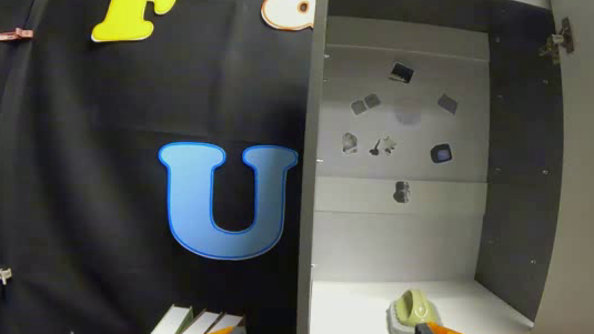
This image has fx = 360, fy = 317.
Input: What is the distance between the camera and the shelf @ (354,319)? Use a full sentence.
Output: The photo places the shelf @ (354,319) at a depth of 51.0 centimeters.
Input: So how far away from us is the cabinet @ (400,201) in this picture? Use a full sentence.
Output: The cabinet @ (400,201) lies at roughly 70.2 centimeters from the camera.
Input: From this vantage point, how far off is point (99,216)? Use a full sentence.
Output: Point (99,216) sits 79.3 centimeters from the camera.
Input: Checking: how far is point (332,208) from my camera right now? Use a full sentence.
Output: The photo places point (332,208) at a depth of 70.5 centimeters.
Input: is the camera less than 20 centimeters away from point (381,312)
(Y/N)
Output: N.
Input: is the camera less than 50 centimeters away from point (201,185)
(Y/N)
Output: N.
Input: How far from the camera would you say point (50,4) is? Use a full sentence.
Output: Point (50,4) has a depth from the camera of 76.8 centimeters.
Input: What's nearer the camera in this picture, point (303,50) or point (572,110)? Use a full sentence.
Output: Between point (303,50) and point (572,110), the lens is nearest to point (572,110).
